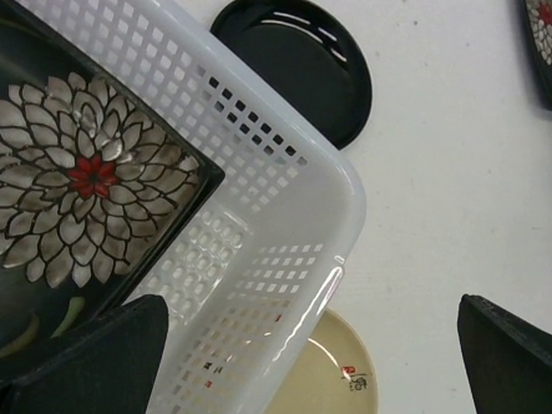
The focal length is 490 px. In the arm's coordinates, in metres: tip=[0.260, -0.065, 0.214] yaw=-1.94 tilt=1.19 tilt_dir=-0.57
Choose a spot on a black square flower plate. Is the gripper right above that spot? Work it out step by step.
Black square flower plate: at (66, 185)
Spot straight below the gripper: (187, 347)
Offset right in the image ≈ -0.083 m
Offset up in the image ≈ 0.091 m
Image right, in the arm's axes = (cos(yaw), sin(yaw)) = (cos(-1.94), sin(-1.94)) = (-0.361, -0.933)
Image up, in the arm's axes = (-sin(yaw), cos(yaw)) = (0.933, -0.361)
Move = offset right × image right + offset up × image up = -0.083 × (-0.361, -0.933) + 0.091 × (0.933, -0.361) = (0.115, 0.045) m
Goal = tip + move = (0.260, -0.065) + (0.115, 0.045) = (0.375, -0.020) m
Distance to move = √(0.115² + 0.045²) = 0.123 m
Lined up (within 0.02 m)? 0.123 ≥ 0.02, so no
